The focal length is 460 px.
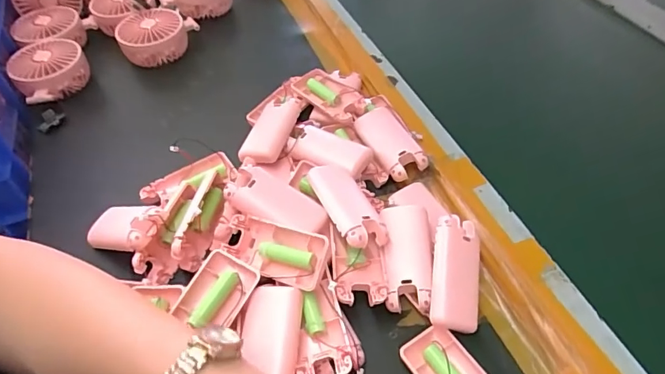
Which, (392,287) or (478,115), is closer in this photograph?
(392,287)

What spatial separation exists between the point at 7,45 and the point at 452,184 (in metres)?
0.574

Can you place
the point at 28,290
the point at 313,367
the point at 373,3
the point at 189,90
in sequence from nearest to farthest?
the point at 28,290, the point at 313,367, the point at 189,90, the point at 373,3

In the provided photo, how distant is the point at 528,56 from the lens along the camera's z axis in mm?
870

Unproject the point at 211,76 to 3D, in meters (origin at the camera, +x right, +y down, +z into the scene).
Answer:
(-0.167, -0.153, 0.637)

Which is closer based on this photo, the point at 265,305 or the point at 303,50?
the point at 265,305

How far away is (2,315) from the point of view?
0.259 meters

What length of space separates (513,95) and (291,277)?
738 mm

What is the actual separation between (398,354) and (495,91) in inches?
28.67

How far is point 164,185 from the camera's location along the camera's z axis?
1.562ft

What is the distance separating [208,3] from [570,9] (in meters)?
0.588

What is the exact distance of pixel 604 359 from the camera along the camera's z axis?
1.117 feet

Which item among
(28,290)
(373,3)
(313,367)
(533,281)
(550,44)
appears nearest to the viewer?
(28,290)

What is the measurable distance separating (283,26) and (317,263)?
42.7 centimetres

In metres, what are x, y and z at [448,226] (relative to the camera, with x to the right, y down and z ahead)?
(0.098, 0.034, 0.387)

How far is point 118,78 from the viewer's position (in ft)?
2.092

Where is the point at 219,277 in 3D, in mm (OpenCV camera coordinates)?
(-91, 72, 369)

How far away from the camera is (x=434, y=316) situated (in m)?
0.367

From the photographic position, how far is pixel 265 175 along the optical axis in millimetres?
429

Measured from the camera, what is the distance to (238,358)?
0.267 m

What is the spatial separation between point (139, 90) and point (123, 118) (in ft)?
0.207

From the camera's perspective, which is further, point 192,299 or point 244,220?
point 244,220

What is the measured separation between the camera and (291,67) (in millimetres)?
597
